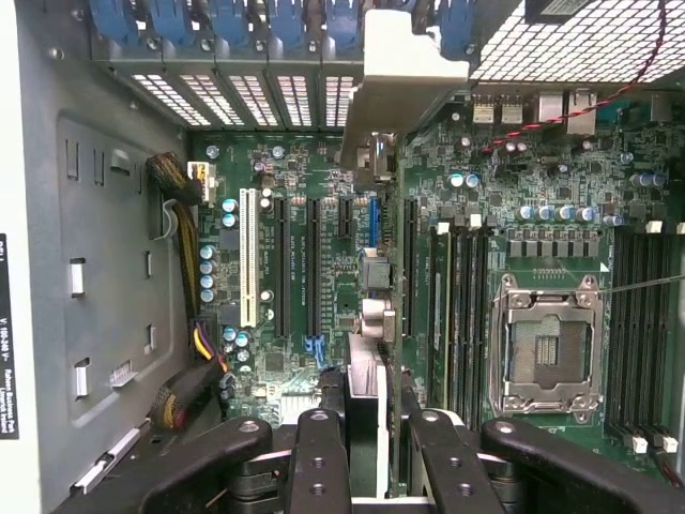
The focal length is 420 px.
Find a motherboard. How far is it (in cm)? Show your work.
Position in the image: (524, 232)
Edge pixels: (201, 277), (673, 291)
Span in pixels = √((673 − 201)² + (291 − 277)²) = 472 px
True span ≈ 31.4 cm
Distance = focal length × true span ÷ span in pixels = 420 × 31.4 ÷ 472 = 27.9 cm
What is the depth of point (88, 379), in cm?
16.1
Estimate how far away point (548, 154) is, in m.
0.275
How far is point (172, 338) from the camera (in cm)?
24.8
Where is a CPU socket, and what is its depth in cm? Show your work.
Position in the image: (546, 342)
Edge pixels: (544, 412), (547, 290)
Span in pixels = √((547 − 544)² + (412 − 290)²) = 122 px
True span ≈ 8.3 cm
Distance = focal length × true span ÷ span in pixels = 420 × 8.3 ÷ 122 = 28.6 cm
